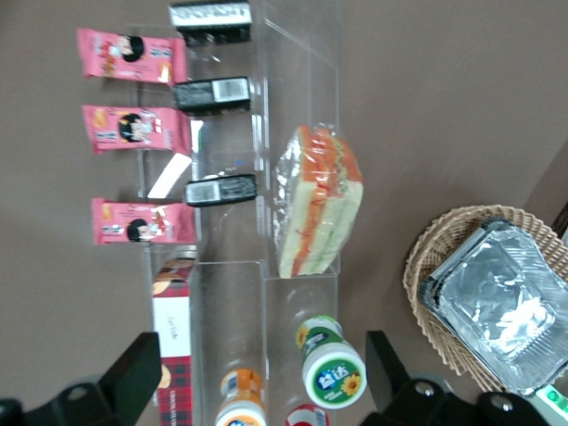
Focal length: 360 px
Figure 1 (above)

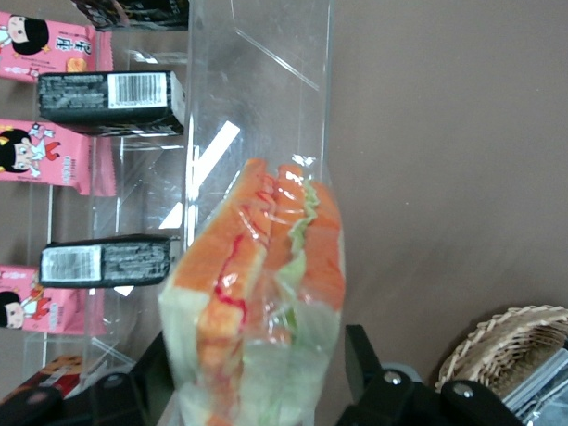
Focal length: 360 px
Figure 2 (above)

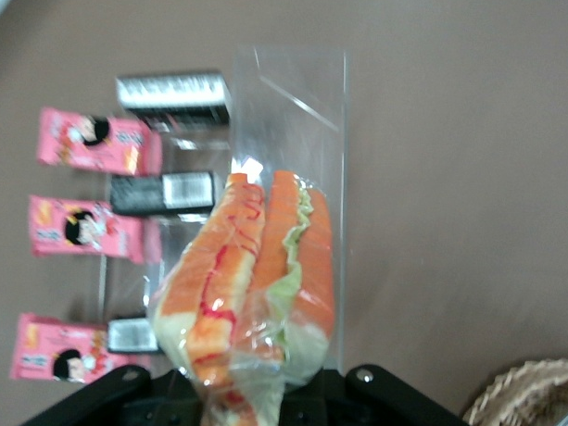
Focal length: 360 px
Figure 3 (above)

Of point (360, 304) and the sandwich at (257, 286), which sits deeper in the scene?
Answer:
point (360, 304)
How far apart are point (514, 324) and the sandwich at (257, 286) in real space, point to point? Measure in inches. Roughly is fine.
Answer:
14
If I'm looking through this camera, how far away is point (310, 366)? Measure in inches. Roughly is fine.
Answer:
4
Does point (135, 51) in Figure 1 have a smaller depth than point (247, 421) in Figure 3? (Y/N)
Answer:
N.
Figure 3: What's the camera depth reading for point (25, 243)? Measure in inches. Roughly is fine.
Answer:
15
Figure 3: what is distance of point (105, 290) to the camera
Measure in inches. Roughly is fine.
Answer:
15
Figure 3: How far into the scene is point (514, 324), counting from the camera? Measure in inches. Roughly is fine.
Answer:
14
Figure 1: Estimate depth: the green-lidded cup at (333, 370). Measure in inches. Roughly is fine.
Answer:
12
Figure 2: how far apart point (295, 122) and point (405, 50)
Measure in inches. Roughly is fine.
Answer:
8
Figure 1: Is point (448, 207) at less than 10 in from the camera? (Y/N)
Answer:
N.
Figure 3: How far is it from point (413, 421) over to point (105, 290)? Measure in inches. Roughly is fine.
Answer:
15
